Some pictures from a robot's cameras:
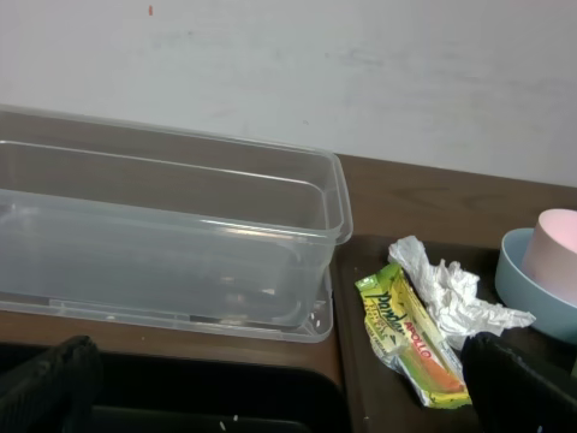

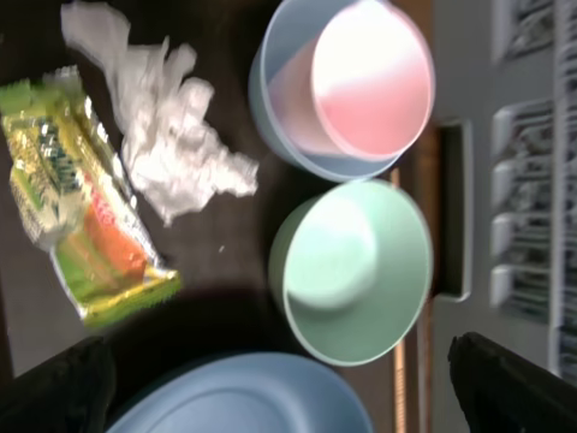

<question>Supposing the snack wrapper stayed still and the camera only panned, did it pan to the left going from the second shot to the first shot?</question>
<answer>yes</answer>
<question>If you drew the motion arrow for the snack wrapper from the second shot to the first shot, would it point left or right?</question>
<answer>right</answer>
